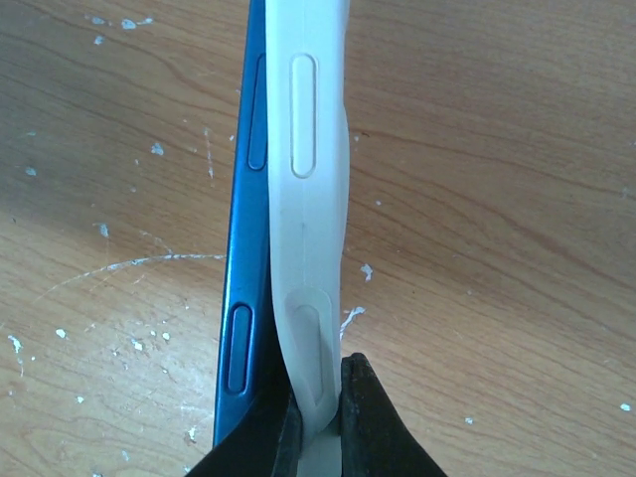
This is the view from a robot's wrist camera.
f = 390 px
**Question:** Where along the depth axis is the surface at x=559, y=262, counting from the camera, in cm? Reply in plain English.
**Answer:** From the lens, the surface at x=559, y=262 is about 15.3 cm away.

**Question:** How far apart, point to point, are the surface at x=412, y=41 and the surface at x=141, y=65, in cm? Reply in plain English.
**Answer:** As the crow flies, the surface at x=412, y=41 to the surface at x=141, y=65 is 12.2 cm.

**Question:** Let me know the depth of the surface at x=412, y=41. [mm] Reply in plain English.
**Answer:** Along the camera's viewing axis, the surface at x=412, y=41 is 159 mm out.

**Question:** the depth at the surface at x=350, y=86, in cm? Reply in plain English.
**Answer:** The distance from the camera to the surface at x=350, y=86 is 16.4 cm.

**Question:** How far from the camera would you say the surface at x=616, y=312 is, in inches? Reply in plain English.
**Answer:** From the viewpoint of this photo, the surface at x=616, y=312 is 5.9 in away.

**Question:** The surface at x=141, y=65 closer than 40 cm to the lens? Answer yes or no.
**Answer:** Yes.

